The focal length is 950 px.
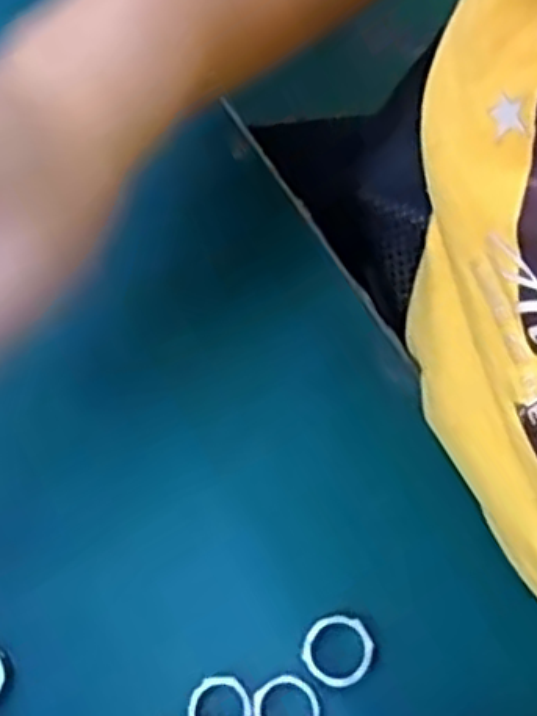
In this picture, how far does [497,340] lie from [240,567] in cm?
13.5

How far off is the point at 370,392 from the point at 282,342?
40 millimetres

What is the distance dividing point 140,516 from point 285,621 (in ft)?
0.213

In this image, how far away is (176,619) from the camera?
1.093 feet

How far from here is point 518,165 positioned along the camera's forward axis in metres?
0.235

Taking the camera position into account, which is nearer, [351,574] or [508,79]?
[508,79]

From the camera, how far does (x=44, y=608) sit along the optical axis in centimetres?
33.7

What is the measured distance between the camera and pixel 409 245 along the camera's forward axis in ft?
1.285

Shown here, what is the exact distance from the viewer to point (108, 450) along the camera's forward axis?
1.179 feet

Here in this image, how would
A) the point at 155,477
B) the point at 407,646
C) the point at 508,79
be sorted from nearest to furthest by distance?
1. the point at 508,79
2. the point at 407,646
3. the point at 155,477

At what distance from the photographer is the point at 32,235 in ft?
0.781

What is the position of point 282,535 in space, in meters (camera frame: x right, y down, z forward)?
(0.005, 0.063, 0.344)

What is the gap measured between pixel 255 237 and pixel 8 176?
0.166 m

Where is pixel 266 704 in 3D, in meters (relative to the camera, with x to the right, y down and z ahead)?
(0.000, 0.112, 0.317)

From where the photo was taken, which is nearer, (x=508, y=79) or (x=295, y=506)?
(x=508, y=79)

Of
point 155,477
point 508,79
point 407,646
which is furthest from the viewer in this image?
point 155,477

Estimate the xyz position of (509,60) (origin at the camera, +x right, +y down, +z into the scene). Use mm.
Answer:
(60, -74, 231)

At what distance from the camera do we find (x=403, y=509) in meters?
0.339

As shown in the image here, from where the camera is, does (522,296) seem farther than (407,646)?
No

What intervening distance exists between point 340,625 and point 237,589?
0.125ft

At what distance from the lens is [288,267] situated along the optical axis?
38.3 cm

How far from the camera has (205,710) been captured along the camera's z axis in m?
0.317

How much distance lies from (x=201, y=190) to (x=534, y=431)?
7.66 inches
